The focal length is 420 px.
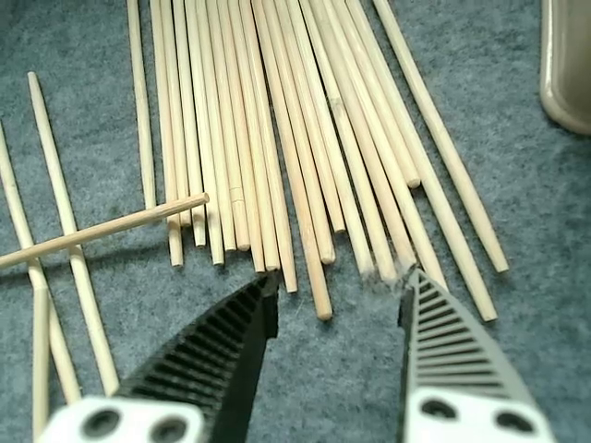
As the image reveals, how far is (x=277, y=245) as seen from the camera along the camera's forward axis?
0.17m

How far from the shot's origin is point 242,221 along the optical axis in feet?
0.56

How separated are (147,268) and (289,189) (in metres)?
0.07

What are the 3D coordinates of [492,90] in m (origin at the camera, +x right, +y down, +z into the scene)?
(0.078, -0.051, 0.164)

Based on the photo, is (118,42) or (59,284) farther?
(118,42)

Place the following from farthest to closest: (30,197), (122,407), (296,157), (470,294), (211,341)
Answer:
(30,197) > (296,157) > (470,294) > (211,341) > (122,407)

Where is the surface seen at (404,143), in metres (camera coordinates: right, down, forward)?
(0.043, -0.031, 0.165)

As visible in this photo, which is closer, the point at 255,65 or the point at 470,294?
the point at 470,294

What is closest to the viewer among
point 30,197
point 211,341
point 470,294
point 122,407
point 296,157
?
point 122,407

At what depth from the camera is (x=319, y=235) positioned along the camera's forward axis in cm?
16.1

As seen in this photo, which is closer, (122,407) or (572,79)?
(122,407)

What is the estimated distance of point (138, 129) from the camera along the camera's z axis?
0.668ft

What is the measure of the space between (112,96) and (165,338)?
0.13 metres

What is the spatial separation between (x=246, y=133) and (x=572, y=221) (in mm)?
130

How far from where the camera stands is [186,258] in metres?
0.18

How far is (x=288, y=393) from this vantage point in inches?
5.99

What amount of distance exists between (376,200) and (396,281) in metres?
0.03

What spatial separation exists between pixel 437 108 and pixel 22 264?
7.92 inches

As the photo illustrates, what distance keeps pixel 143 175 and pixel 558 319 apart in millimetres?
175

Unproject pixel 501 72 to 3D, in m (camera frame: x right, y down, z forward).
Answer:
(0.082, -0.059, 0.165)

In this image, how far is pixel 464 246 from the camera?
0.15 m

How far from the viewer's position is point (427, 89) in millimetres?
171

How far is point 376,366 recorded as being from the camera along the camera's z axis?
0.15 metres
